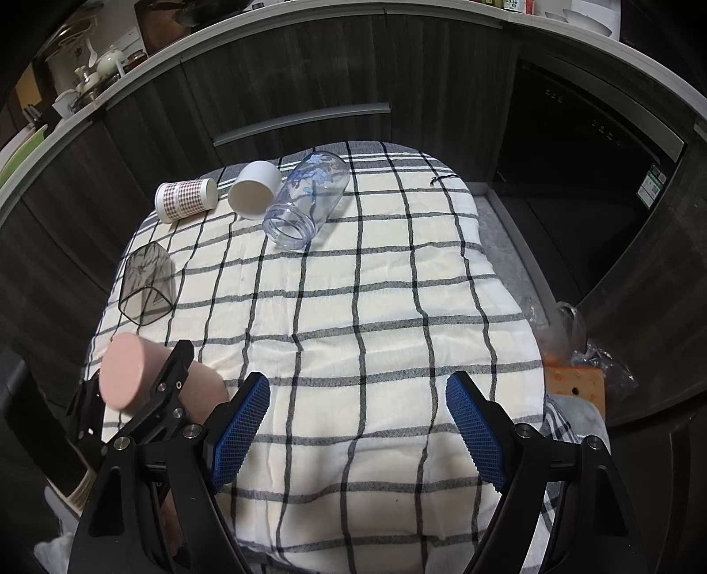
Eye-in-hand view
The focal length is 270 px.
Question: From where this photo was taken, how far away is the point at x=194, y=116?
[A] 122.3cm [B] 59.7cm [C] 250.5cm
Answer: B

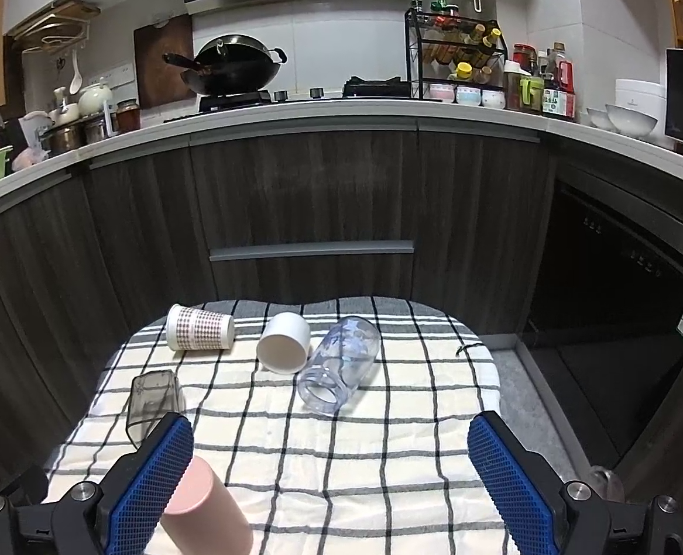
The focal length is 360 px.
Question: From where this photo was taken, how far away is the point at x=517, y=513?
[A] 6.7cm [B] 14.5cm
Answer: A

